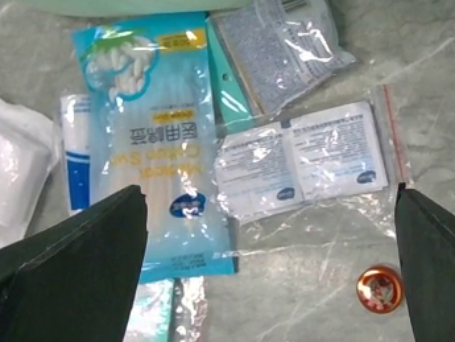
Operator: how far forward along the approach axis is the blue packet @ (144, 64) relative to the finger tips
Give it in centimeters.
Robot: 16.9cm
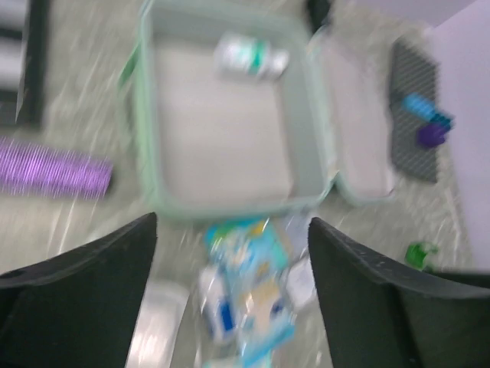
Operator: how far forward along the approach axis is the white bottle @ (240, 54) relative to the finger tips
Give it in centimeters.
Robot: 31.3cm
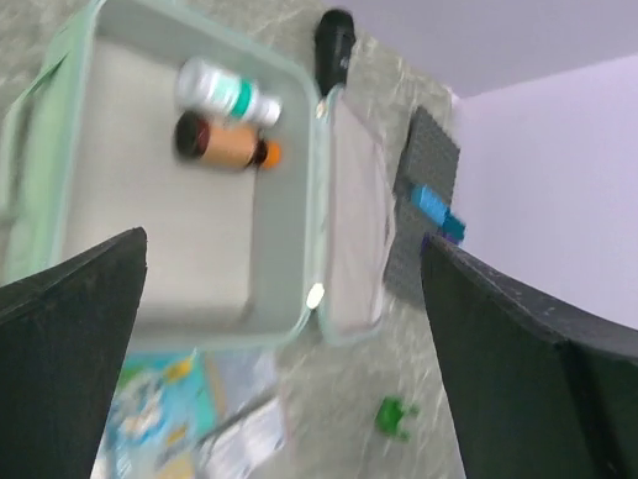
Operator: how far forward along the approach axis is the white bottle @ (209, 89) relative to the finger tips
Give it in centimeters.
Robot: 24.8cm
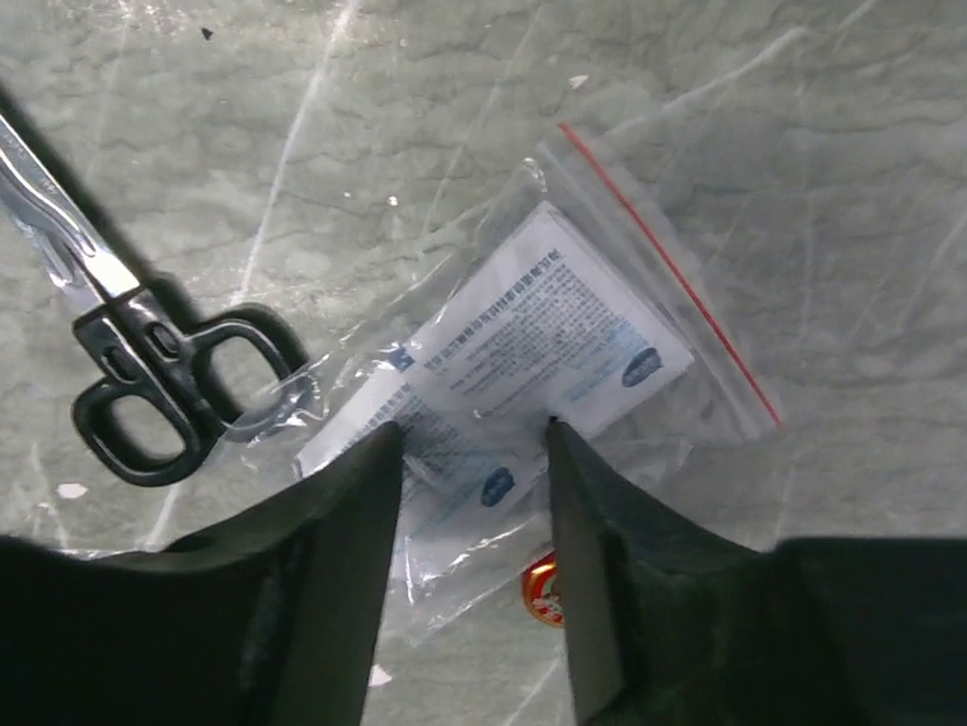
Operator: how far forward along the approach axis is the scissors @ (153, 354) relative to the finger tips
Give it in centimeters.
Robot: 1.3cm
